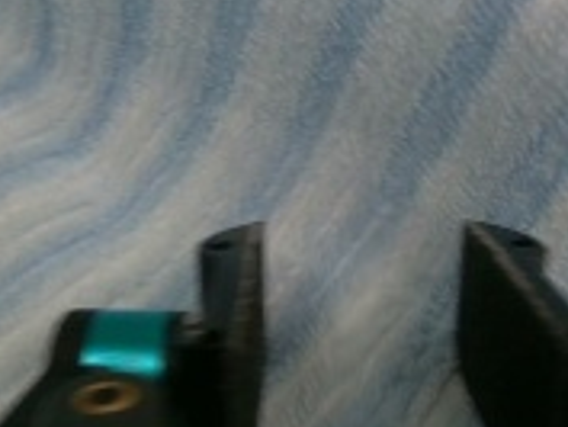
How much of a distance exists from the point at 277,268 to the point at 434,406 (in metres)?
0.038

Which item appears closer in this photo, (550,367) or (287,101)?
(550,367)

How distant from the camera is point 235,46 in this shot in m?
0.153

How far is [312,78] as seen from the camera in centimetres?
14.6

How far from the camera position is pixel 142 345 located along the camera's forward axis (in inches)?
2.90

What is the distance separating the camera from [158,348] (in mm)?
73

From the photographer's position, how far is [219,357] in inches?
2.78

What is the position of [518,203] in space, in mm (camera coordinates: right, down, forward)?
(42, -2, 126)

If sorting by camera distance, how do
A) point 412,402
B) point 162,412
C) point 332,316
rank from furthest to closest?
point 332,316
point 412,402
point 162,412

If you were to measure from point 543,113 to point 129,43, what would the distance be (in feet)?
0.303

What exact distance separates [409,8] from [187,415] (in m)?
0.095

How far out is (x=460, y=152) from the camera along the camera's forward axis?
13.3 cm

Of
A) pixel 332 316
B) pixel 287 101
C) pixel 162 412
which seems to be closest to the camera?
pixel 162 412

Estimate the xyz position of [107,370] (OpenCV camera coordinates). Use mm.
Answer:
(-18, 16, 72)

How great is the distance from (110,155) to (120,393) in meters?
0.093

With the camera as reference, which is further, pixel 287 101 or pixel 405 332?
pixel 287 101

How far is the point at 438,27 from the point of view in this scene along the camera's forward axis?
134 millimetres

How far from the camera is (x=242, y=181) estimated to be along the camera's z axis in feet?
0.460

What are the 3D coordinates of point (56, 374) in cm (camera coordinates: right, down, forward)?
(-2.3, 1.6, 7.0)

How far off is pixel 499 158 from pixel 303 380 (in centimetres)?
5.4

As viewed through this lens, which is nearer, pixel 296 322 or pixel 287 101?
pixel 296 322

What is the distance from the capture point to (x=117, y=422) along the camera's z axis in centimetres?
6.1
